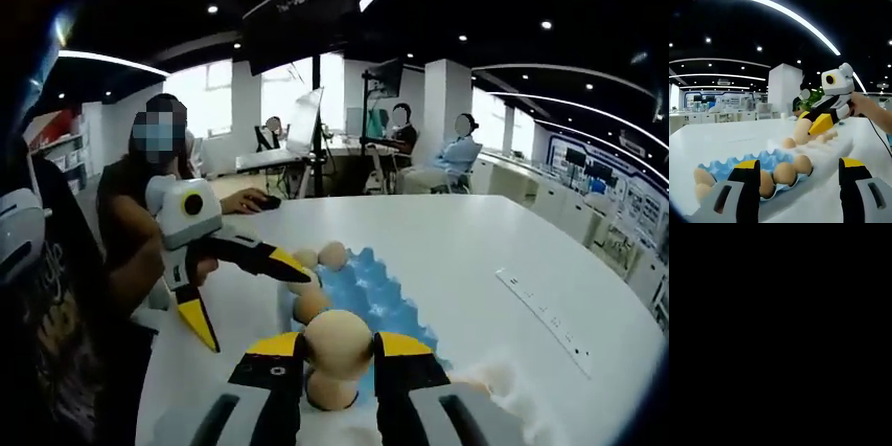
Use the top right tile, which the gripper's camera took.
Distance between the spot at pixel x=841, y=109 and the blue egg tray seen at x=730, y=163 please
270 mm.
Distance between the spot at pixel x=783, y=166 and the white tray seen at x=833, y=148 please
199 mm.
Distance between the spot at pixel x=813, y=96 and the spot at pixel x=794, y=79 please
3225 mm.
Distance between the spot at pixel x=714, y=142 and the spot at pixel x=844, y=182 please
493 mm.
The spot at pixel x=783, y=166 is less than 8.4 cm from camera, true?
Nope.
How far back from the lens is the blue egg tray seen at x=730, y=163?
187 mm.
